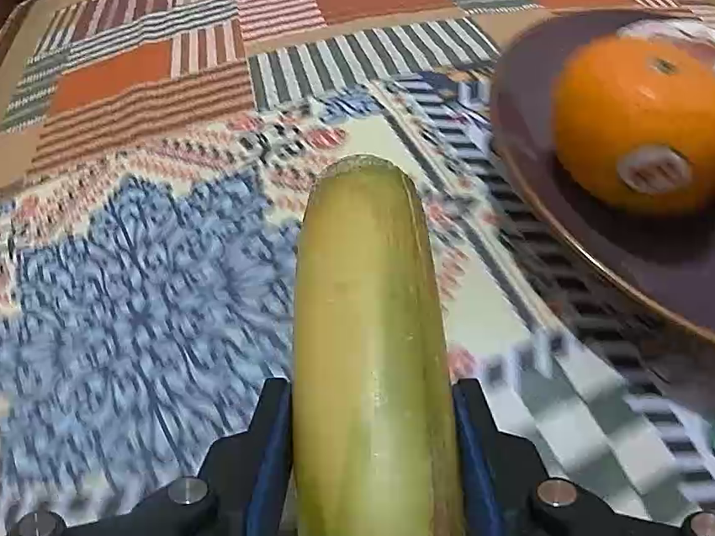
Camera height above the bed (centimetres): 12.8
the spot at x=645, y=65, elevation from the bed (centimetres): 5.8
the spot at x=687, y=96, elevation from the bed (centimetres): 5.5
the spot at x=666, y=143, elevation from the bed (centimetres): 4.8
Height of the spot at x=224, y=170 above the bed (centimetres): 0.0
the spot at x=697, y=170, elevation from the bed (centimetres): 4.2
